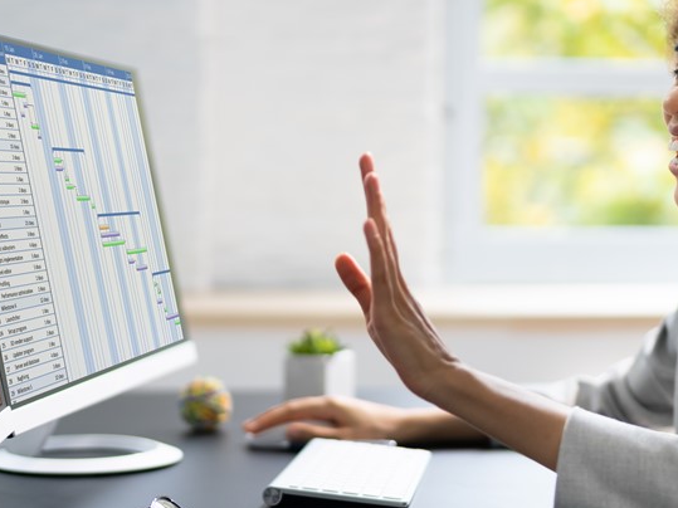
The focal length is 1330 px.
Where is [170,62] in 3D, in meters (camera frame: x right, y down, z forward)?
(-0.39, -0.45, 3.16)

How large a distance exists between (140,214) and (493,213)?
6.38ft

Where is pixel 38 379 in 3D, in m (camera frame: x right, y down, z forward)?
(-0.29, 0.12, 1.31)

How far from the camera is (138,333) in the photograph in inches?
64.0

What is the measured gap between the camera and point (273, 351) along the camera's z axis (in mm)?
2948

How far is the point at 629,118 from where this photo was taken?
11.5 ft

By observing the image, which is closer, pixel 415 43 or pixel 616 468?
pixel 616 468

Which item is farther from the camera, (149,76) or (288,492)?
(149,76)

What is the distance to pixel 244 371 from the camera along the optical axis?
296 centimetres

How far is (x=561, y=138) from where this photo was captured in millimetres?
3506

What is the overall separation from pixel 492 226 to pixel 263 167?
0.66m

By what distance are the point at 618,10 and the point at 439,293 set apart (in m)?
0.90

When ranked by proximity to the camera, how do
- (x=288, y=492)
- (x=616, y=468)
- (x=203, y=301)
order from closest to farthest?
(x=616, y=468), (x=288, y=492), (x=203, y=301)

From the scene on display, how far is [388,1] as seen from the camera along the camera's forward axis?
322 centimetres

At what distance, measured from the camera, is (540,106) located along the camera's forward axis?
138 inches

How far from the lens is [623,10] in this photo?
3.49 m

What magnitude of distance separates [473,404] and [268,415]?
1.68 feet

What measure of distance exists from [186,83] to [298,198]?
0.38m

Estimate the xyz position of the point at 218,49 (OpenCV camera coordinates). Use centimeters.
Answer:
(-29, -49, 325)

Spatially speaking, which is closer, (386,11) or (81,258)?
(81,258)

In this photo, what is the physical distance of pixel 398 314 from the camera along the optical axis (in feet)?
4.06

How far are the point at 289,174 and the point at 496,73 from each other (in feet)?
2.08

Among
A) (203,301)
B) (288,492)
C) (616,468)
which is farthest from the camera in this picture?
(203,301)
